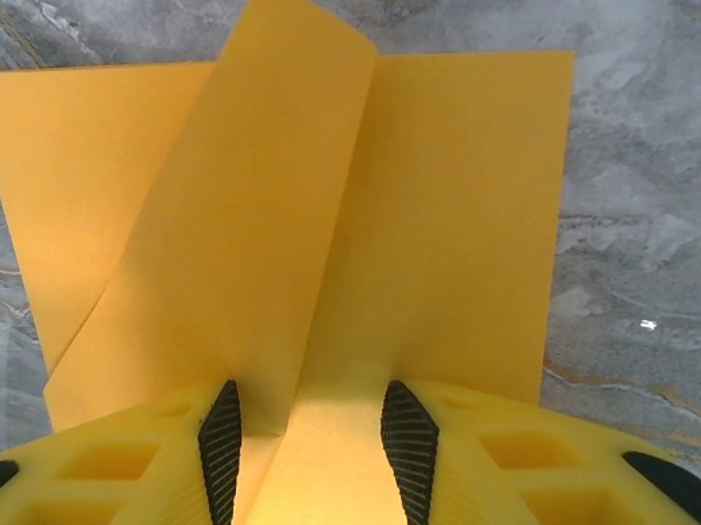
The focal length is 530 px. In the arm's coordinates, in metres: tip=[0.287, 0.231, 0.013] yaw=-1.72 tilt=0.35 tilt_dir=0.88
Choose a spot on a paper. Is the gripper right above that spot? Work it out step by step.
Paper: at (308, 217)
Spot straight below the gripper: (320, 397)
Gap right in the picture ≈ -0.001 m
Gap up in the picture ≈ 0.034 m
Picture right, in the arm's axes = (cos(yaw), sin(yaw)) = (cos(-1.72), sin(-1.72)) = (-0.149, -0.989)
Picture up, in the arm's axes = (-sin(yaw), cos(yaw)) = (0.989, -0.149)
Move = gap right × picture right + gap up × picture up = -0.001 × (-0.149, -0.989) + 0.034 × (0.989, -0.149) = (0.034, -0.004) m
New position = tip + move = (0.287, 0.231) + (0.034, -0.004) = (0.321, 0.227) m
Distance to move = √(0.034² + (-0.004)²) = 0.034 m
Lined up (within 0.02 m)? 0.034 ≥ 0.02, so no
